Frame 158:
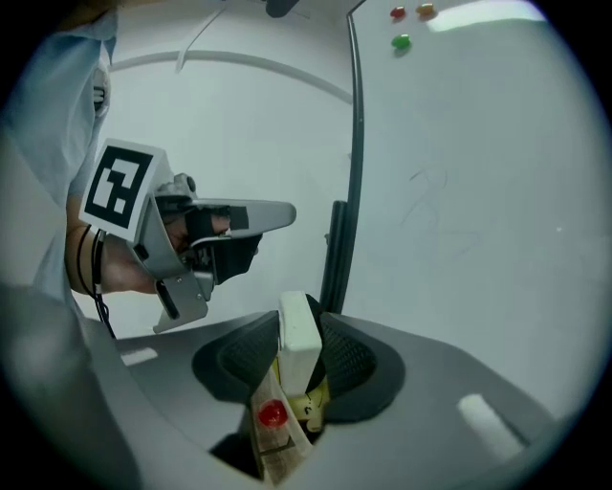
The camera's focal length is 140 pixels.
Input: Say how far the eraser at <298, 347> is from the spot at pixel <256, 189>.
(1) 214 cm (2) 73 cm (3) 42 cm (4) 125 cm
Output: (2)
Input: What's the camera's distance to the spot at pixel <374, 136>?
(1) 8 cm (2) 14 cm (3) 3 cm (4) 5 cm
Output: (2)
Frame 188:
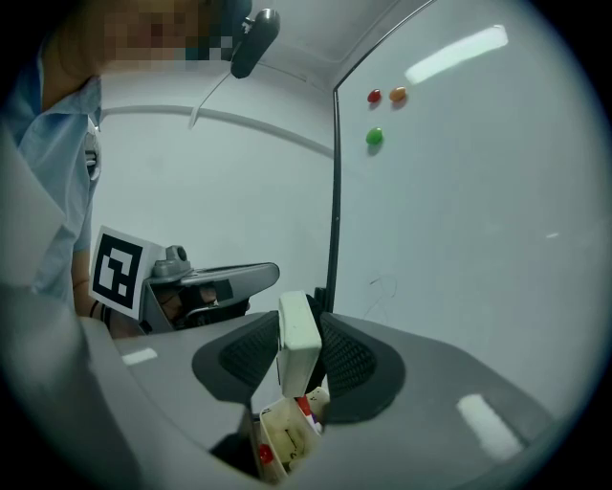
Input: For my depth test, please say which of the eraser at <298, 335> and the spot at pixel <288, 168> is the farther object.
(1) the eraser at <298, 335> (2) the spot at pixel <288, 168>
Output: (2)
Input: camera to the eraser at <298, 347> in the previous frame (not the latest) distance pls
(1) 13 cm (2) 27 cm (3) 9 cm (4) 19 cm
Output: (3)
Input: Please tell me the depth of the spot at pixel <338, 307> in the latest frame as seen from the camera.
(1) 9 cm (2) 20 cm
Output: (2)
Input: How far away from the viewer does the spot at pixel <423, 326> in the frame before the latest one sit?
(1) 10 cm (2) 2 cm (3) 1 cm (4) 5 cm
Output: (1)
